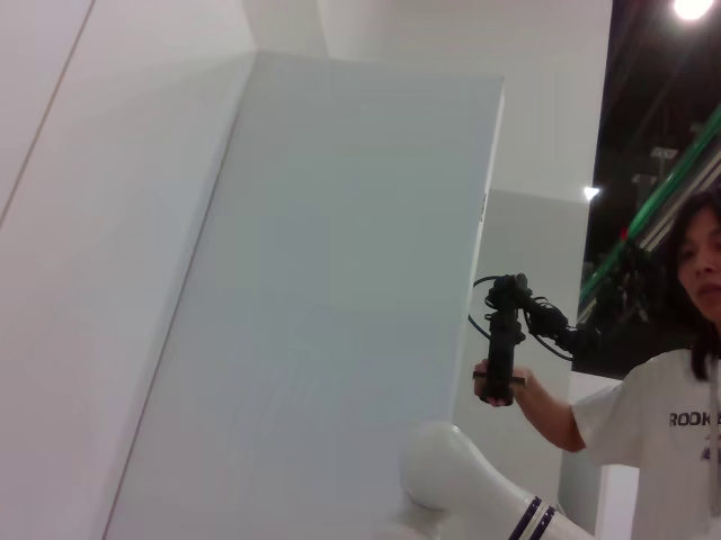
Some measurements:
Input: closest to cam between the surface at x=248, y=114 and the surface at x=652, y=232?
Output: Looks like the surface at x=248, y=114.
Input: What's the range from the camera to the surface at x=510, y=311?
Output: Roughly 1.211 meters from the viewpoint.
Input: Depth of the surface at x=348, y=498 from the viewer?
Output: 0.858 meters from the camera.
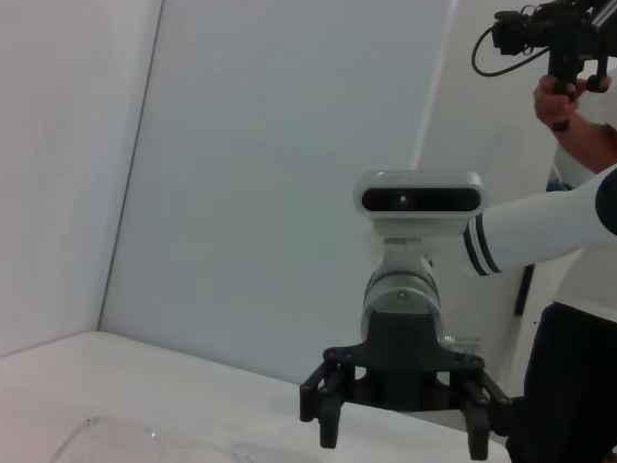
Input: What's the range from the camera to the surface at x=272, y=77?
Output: Roughly 0.932 meters from the viewpoint.
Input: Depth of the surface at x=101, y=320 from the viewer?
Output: 0.975 meters from the camera.
